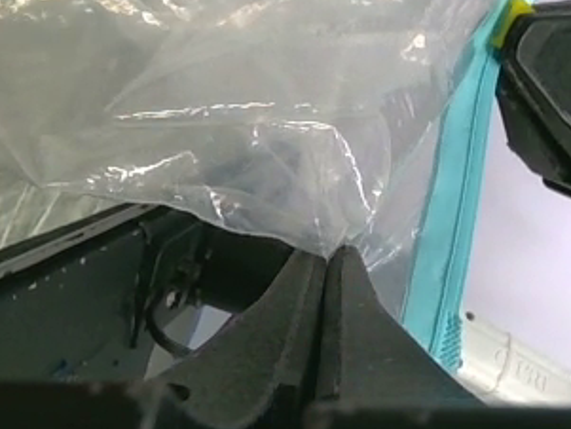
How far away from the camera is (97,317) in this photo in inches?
15.65

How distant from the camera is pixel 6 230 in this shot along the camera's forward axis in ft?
0.95

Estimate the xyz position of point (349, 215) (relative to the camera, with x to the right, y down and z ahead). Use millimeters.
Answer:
(13, 0, 148)

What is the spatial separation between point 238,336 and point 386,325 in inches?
0.77

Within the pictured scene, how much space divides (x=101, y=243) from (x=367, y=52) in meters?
0.25

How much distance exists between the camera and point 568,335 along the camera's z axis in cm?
80.1

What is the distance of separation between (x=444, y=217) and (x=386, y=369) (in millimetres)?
82

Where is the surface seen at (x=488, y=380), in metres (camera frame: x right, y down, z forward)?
(0.135, 0.110, 0.489)

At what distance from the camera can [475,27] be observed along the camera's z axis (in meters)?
0.17

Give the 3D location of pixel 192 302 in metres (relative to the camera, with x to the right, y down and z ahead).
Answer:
(-0.063, 0.060, 0.524)

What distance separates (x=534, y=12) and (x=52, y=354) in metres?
0.27

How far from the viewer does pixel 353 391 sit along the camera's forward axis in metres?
0.08

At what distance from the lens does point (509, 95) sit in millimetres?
213

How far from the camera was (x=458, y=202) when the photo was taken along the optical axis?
0.16 m

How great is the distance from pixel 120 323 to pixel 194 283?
91 millimetres

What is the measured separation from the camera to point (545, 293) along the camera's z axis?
31.26 inches

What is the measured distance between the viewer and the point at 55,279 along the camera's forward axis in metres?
0.34
